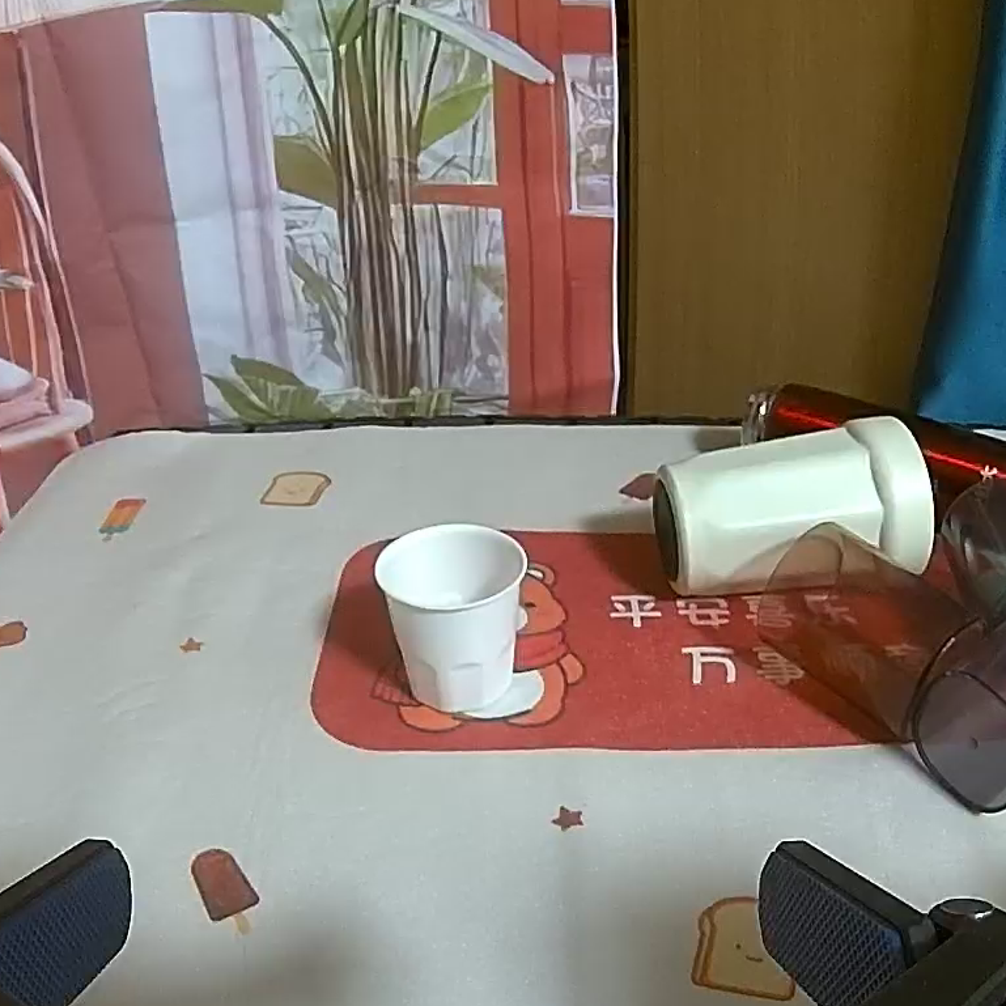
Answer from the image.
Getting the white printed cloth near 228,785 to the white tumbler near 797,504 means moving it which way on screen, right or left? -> Right
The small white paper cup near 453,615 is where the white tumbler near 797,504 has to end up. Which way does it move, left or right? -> Left
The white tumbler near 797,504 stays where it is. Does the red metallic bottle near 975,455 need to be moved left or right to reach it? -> Left
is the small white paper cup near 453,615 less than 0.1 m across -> Yes
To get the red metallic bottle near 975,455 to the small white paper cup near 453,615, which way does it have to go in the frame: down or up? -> Down
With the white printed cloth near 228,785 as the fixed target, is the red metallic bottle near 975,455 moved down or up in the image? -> Down
